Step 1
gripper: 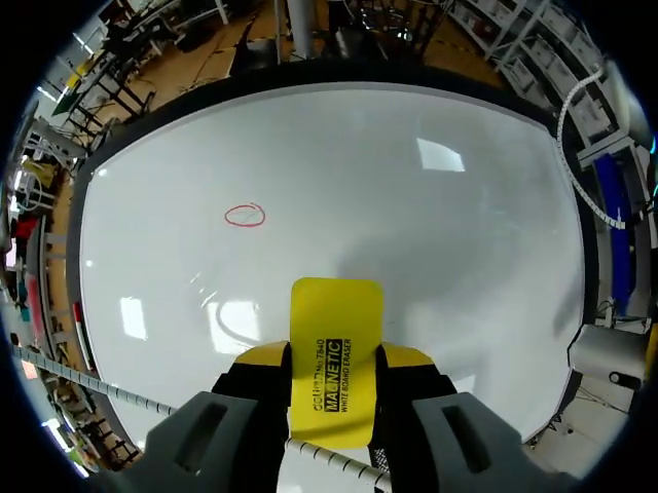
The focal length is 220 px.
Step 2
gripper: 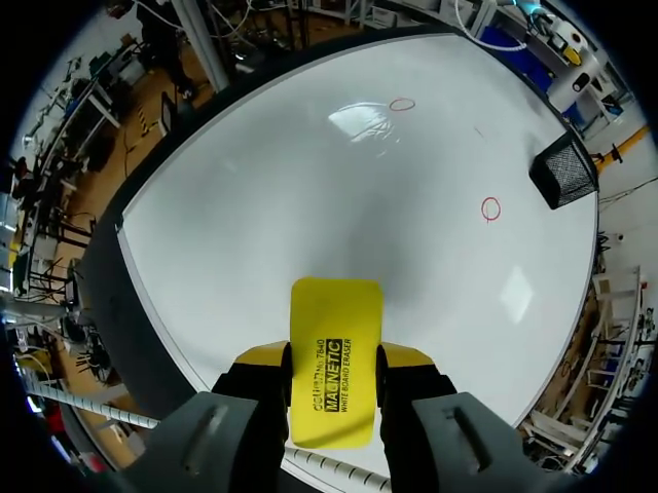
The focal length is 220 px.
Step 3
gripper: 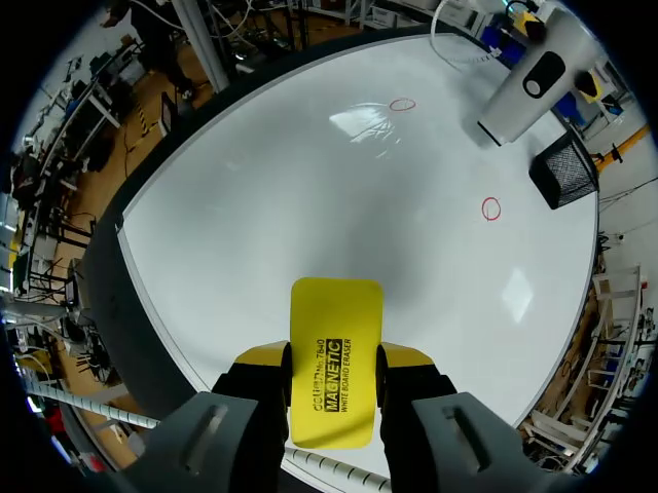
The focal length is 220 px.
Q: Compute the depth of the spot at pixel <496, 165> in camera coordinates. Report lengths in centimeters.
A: Around 20.1 cm.
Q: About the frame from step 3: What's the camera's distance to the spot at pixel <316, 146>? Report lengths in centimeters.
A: Around 20.0 cm.
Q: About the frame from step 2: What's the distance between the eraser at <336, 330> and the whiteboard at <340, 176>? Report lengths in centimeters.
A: Around 14.5 cm.
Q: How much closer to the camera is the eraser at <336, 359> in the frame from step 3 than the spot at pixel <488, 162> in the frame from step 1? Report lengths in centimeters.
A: 9.2 cm.
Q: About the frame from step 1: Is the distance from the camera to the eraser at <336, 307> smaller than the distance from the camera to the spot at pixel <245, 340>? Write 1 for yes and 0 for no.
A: 1
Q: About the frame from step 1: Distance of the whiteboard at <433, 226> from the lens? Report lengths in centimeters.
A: Around 18.0 cm.
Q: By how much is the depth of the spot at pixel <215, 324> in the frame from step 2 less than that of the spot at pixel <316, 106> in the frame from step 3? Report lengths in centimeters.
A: 4.3 cm.
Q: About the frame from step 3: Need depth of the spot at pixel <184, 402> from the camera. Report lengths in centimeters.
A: Around 15.3 cm.
